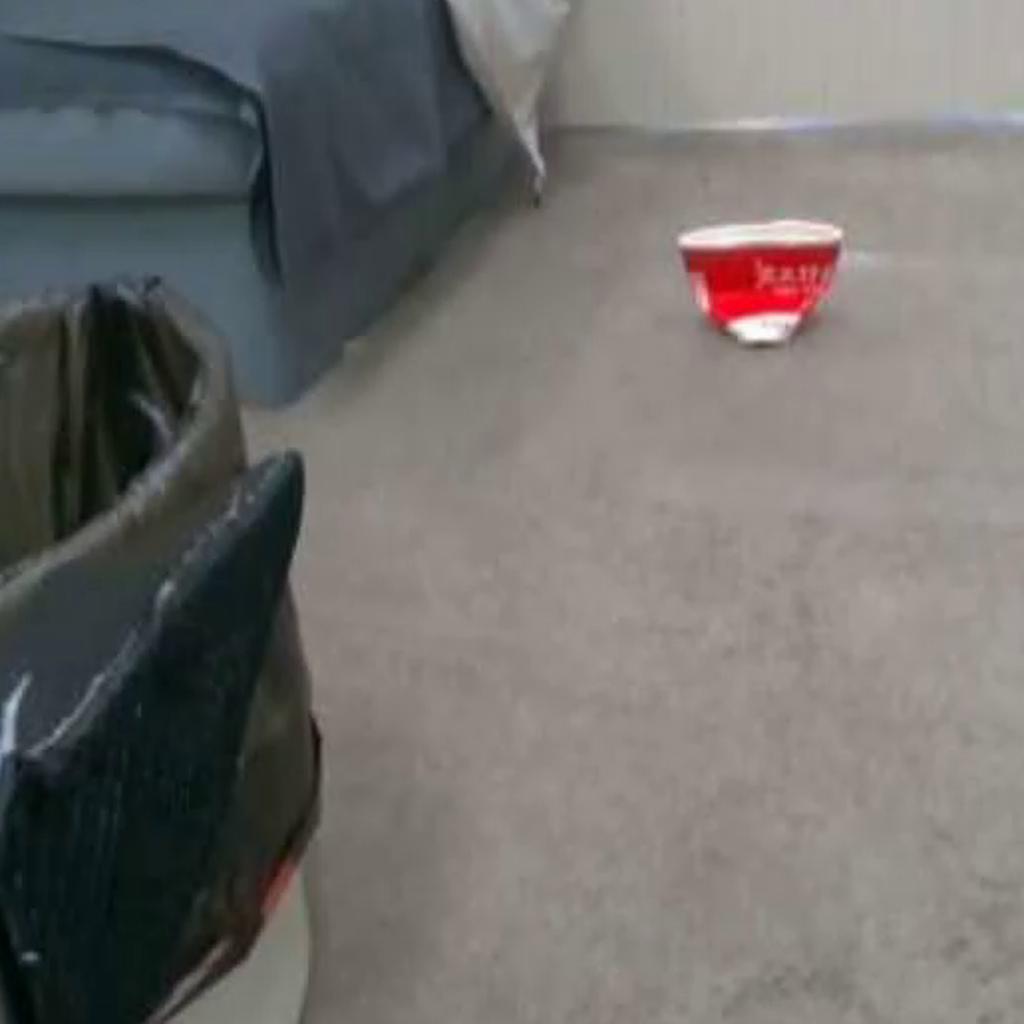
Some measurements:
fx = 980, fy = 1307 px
The distance from the camera to the crushed red cup comes out to 96.1 cm.
Measured along its longest side, the crushed red cup is about 13.5 cm.
